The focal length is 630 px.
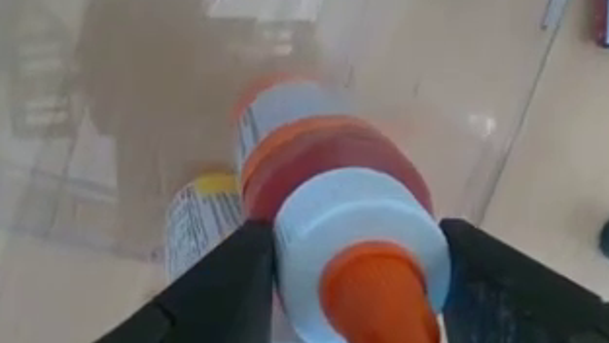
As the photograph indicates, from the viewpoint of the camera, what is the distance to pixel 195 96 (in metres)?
0.20

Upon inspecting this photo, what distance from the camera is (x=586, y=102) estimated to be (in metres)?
0.23

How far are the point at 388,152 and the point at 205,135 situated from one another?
99 mm

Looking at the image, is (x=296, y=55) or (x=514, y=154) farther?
(x=514, y=154)

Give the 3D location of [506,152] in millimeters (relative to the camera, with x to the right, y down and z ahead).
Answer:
(72, -7, 228)

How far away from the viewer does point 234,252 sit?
0.09 metres

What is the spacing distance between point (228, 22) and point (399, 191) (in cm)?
11.1

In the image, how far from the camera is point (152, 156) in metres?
0.20

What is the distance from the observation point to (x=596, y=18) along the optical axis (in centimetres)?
22.0

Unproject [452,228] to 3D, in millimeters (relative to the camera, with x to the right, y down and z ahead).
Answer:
(23, 9, 100)

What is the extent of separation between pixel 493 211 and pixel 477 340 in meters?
0.15

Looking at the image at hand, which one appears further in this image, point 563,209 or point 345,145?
point 563,209

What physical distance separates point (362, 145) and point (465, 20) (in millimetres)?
115

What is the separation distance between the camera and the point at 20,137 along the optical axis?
0.19 meters

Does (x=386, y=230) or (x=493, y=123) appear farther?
(x=493, y=123)

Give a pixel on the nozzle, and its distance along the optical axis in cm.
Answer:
(376, 308), 8.3 cm

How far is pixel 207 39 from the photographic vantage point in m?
0.19

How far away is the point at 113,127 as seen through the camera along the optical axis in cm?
19.3
